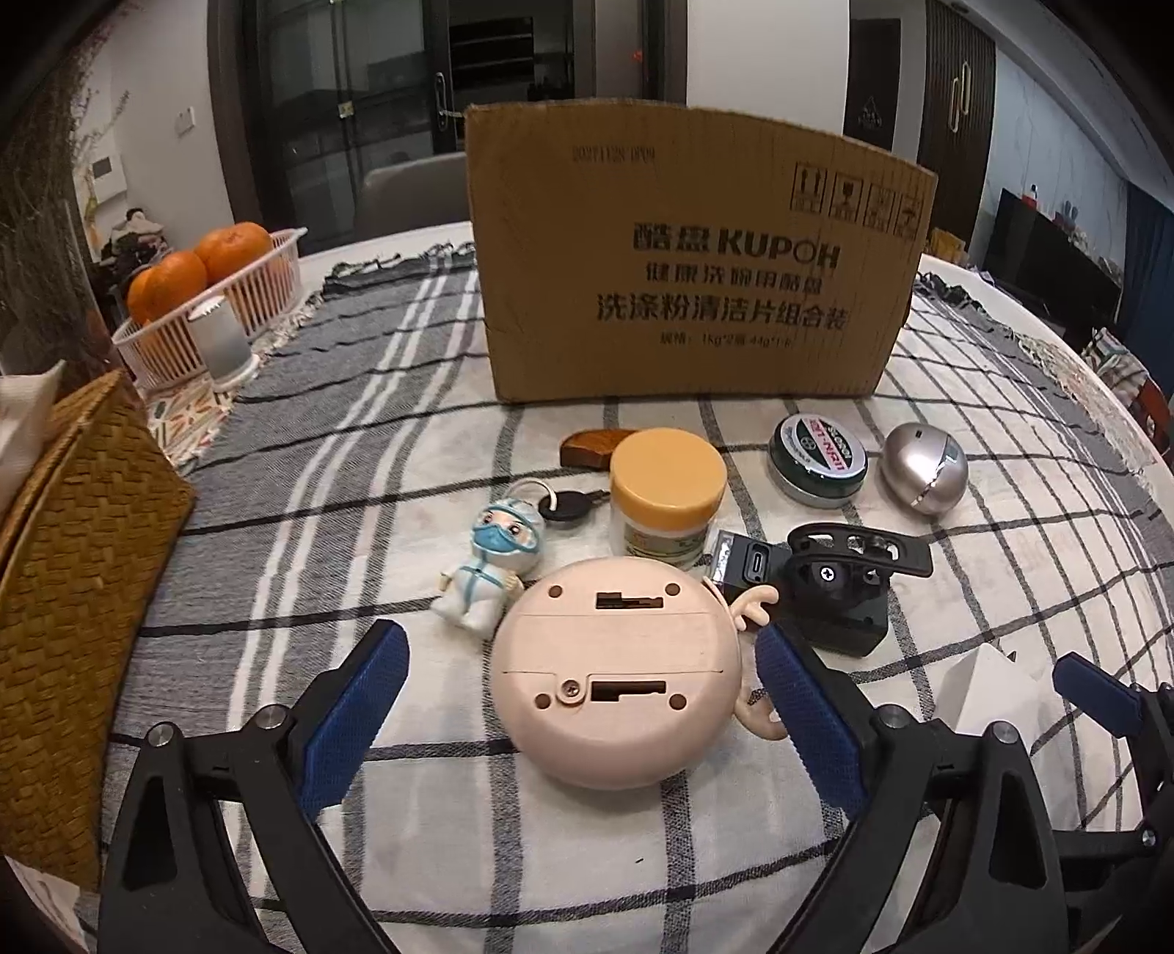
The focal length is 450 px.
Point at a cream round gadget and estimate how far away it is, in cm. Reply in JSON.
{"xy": [617, 657], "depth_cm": 11.0}
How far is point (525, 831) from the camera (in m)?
0.106
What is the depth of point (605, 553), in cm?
17.3
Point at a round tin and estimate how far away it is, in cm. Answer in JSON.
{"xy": [817, 459], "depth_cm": 18.0}
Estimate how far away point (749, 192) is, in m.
0.145
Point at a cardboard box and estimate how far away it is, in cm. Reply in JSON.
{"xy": [658, 249], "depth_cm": 16.7}
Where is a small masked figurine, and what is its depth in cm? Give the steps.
Pixel: (478, 588)
Edges: (456, 624), (530, 504)
Apparent size = √((530 − 456)² + (624 − 504)²) = 141 px
Actual size ≈ 4.9 cm
Depth = focal length × actual size ÷ apparent size = 450 × 4.9 ÷ 141 = 15.6 cm
